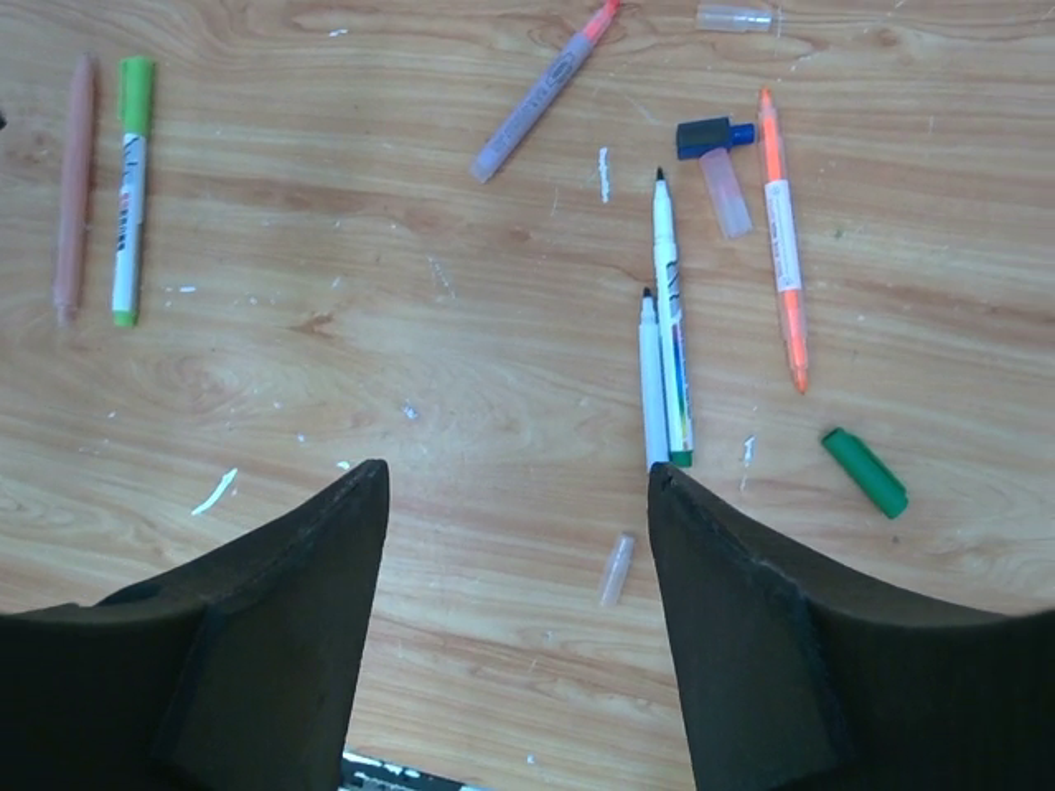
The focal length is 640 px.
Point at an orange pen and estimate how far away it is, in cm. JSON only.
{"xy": [778, 193], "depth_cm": 27.7}
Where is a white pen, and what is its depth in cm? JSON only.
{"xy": [665, 251], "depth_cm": 28.4}
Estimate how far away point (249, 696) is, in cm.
7.3
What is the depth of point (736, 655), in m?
0.091
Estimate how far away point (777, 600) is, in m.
0.077
